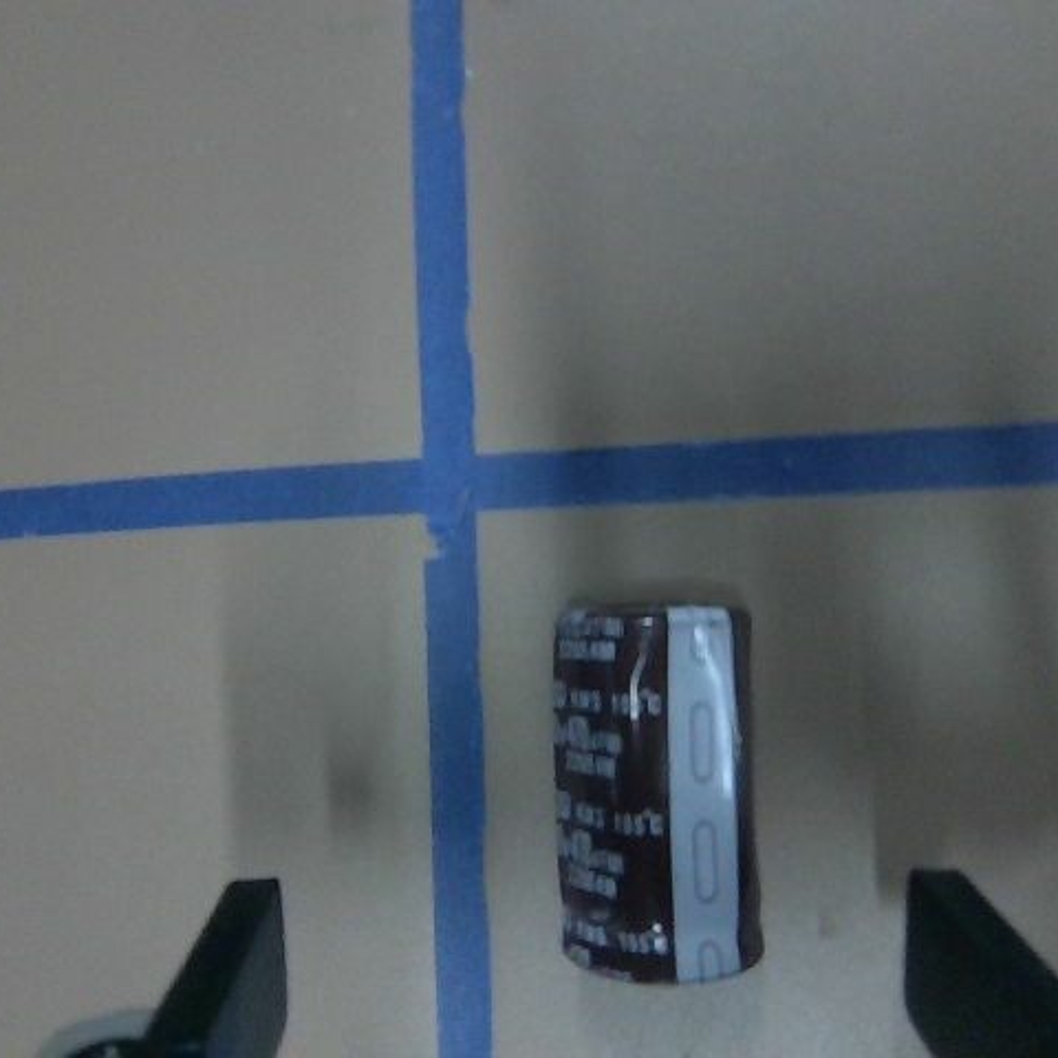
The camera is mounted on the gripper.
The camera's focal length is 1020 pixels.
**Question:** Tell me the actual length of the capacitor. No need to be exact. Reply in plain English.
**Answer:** The physical length of the capacitor comes to roughly 51 mm.

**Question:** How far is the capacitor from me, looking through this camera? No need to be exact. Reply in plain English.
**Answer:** The depth of the capacitor is 139 mm.

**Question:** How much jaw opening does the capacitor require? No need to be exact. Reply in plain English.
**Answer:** Side to side, the width of the capacitor is about 28 mm.

